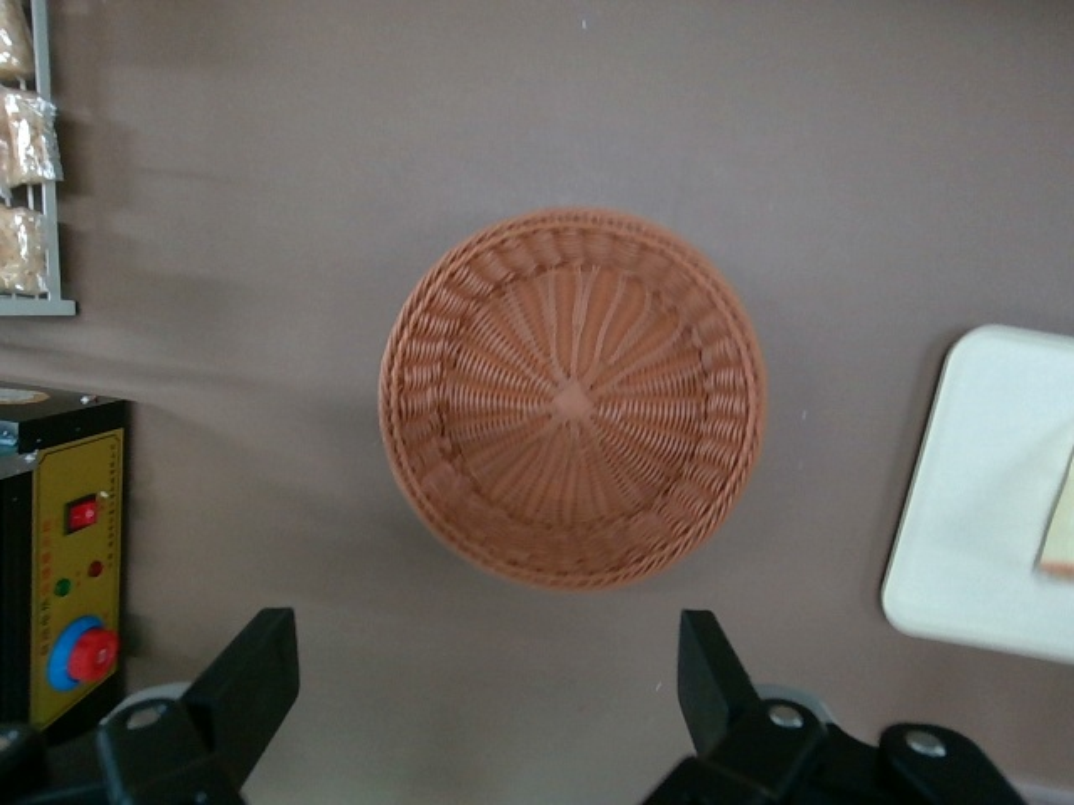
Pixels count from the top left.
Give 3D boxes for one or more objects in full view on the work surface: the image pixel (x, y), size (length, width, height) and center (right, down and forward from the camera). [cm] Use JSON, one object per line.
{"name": "brown wicker basket", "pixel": [573, 398], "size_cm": [28.2, 27.9, 5.8], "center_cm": [2.5, -0.1, 51.8]}

